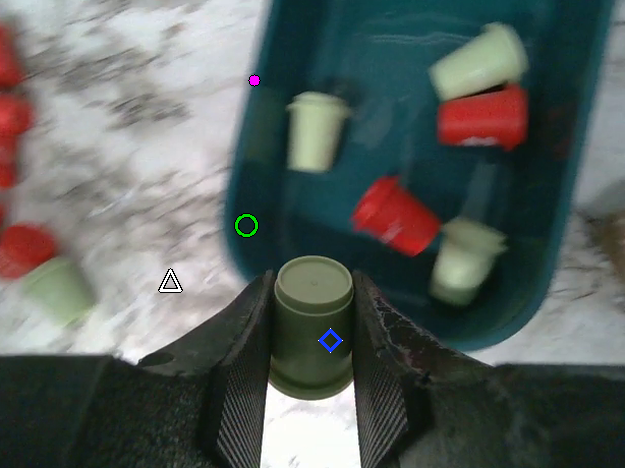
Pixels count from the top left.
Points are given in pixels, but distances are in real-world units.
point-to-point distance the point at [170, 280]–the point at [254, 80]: 156 millimetres
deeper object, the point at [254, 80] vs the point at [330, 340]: The point at [254, 80]
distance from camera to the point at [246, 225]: 227 millimetres
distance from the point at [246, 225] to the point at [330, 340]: 123 millimetres
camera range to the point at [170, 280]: 290 millimetres
